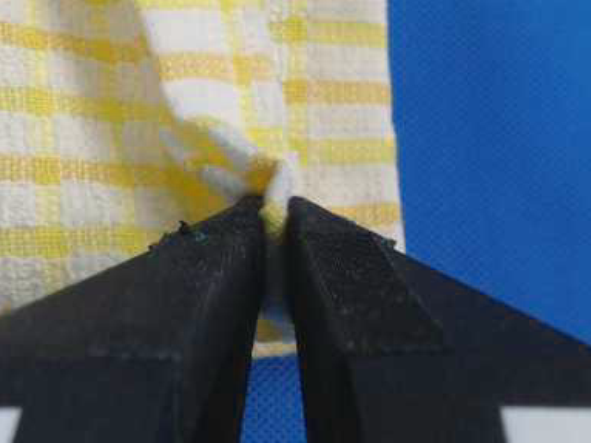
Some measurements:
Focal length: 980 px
which one is more distant the point at <124, 173> or the point at <468, 422>
[A] the point at <468, 422> [B] the point at <124, 173>

[B]

Compared with the point at <77, 426>, is the point at <340, 314> farther from the camera?
[A] Yes [B] No

[A]

Estimate how far from the lens the point at <344, 240> is.
[A] 0.46 m [B] 0.30 m [C] 0.20 m [D] 0.14 m

[D]

